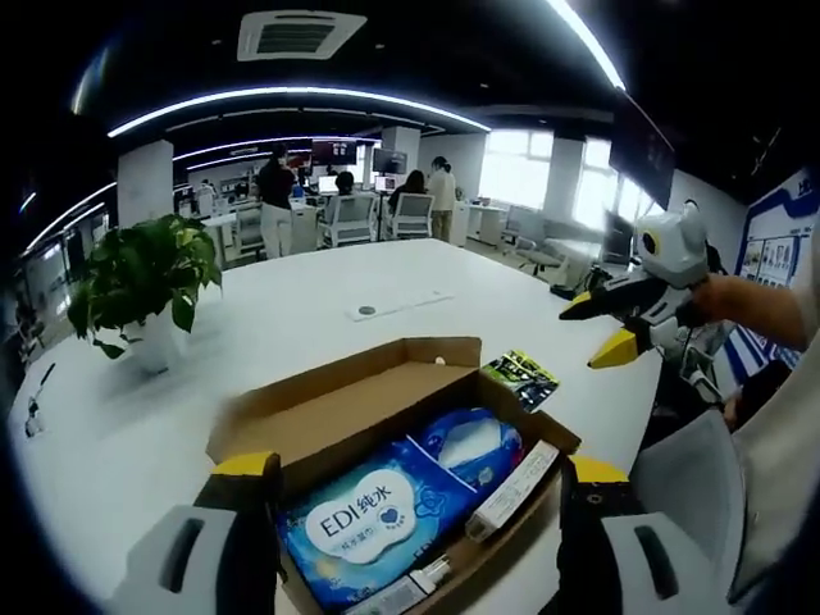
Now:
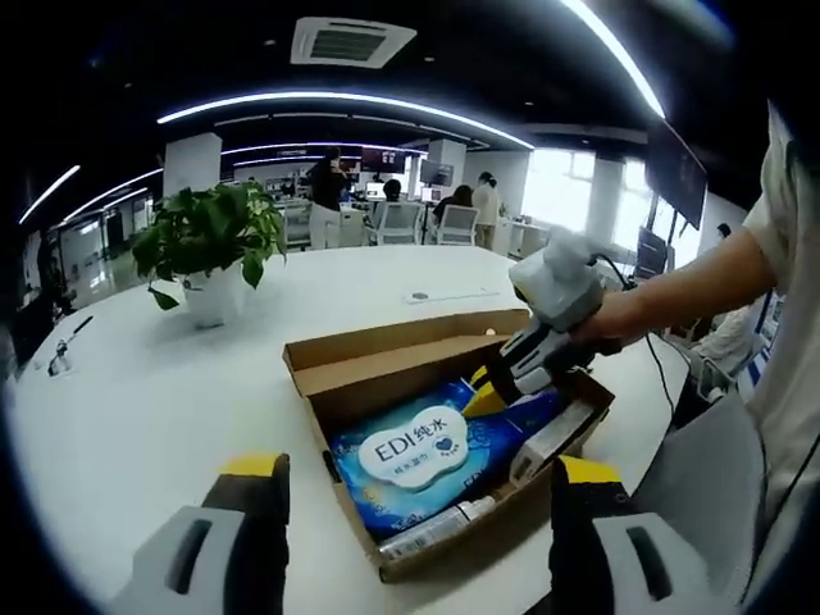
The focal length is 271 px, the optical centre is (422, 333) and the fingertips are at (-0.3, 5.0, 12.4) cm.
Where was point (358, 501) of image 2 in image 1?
[309, 579]
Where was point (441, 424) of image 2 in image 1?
[385, 493]
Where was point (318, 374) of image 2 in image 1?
[254, 438]
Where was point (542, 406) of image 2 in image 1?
[498, 459]
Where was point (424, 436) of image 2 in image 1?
[368, 507]
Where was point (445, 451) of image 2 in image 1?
[390, 524]
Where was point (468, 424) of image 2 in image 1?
[415, 488]
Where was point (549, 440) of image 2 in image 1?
[504, 502]
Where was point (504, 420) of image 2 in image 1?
[455, 480]
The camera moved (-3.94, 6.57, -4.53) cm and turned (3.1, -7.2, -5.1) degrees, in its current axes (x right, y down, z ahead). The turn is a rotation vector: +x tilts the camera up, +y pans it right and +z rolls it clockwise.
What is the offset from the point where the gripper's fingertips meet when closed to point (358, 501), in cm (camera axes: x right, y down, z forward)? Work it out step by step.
Match in image 1: (309, 579)
Lens distortion: too large to triangulate
Estimated depth ≈ 18.5 cm
Right of the camera ≈ -5.3 cm
Down from the camera ≈ 13.7 cm
From the fingertips = (right, down, depth) - fingertips = (-5.3, 13.7, 18.5) - (-0.3, 5.0, 12.4) = (-5.0, 8.7, 6.1) cm
If I closed now, would that point be between the fingertips? no
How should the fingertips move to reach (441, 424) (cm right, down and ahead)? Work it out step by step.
Match in image 1: (385, 493)
Lens distortion: too large to triangulate
Estimated depth ≈ 25.9 cm
Right of the camera ≈ 1.9 cm
Down from the camera ≈ 9.1 cm
From the fingertips = (right, down, depth) - fingertips = (1.9, 9.1, 25.9) - (-0.3, 5.0, 12.4) = (2.2, 4.1, 13.5) cm
If I closed now, would that point be between the fingertips? no
